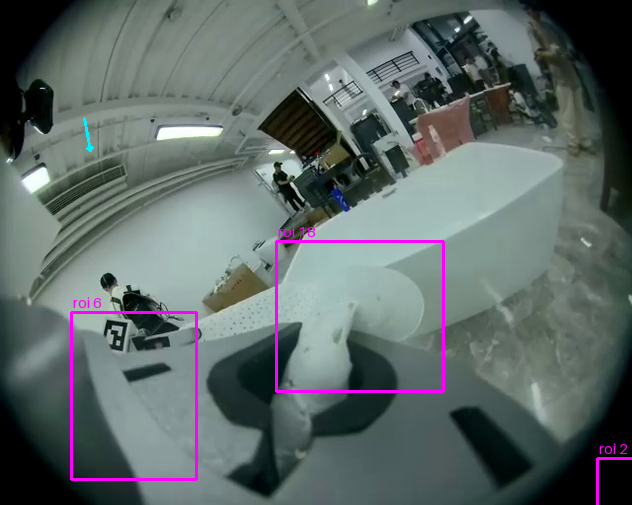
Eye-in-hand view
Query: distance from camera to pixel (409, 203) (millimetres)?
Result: 594 mm.
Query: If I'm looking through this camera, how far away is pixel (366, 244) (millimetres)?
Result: It's about 592 mm away.
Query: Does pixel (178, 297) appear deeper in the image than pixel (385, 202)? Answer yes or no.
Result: Yes.
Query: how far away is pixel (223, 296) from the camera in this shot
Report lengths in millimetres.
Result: Looks like 1598 mm.
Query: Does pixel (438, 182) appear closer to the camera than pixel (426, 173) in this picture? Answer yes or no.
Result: Yes.
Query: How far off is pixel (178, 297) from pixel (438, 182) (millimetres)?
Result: Roughly 2963 mm.
